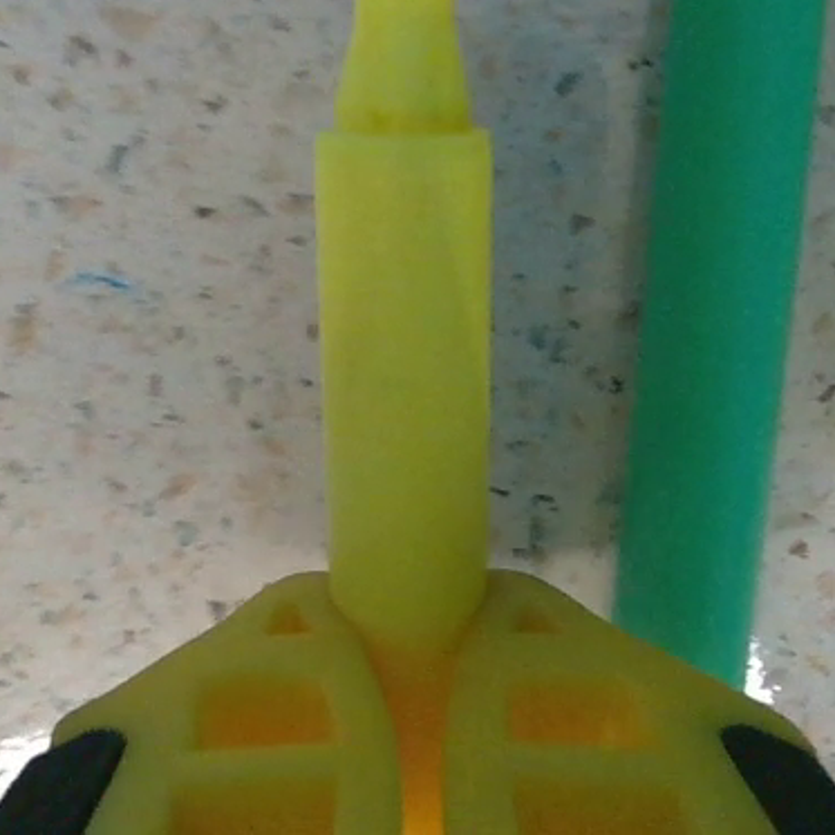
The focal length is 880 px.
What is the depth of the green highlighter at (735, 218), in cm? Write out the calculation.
Physical span: about 1.5 cm
Endpoints: (649, 210), (803, 226)
Span in the image = sqrt((803 - 649)^2 + (226 - 210)^2) = 155 px
Distance = focal length * physical span / span in the image = 880 * 1.5 / 155 = 8.5 cm
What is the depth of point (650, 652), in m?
0.07
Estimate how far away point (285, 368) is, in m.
0.10
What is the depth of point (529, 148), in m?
0.10
